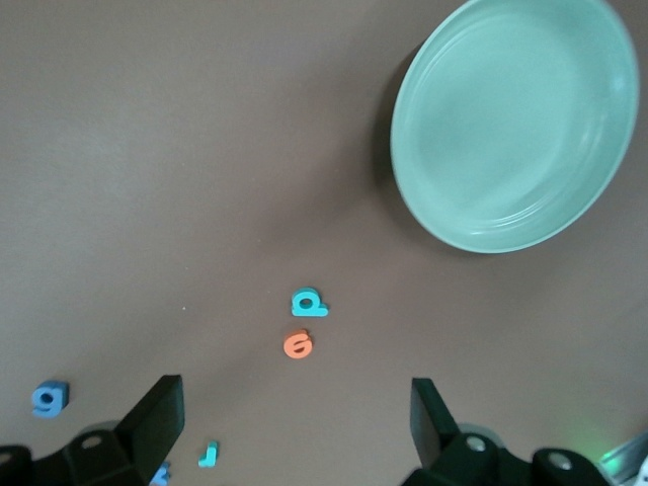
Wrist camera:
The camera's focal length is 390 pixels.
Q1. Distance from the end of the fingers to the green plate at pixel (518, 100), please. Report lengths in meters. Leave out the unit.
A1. 0.280

